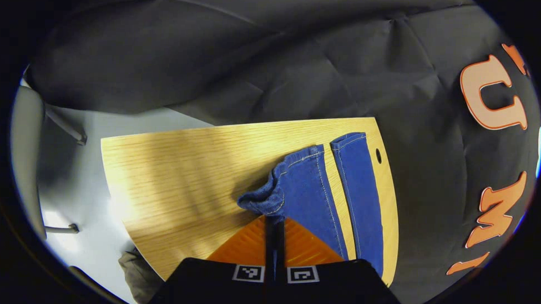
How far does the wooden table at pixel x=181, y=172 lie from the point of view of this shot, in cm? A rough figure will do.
14

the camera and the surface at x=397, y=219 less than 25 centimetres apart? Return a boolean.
false

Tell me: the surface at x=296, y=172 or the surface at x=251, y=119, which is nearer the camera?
surface at x=296, y=172

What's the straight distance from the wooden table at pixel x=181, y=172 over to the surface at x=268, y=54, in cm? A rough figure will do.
57

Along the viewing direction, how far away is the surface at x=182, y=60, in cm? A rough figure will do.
42

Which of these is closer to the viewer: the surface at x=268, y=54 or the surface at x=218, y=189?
surface at x=218, y=189

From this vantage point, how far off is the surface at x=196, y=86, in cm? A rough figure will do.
63

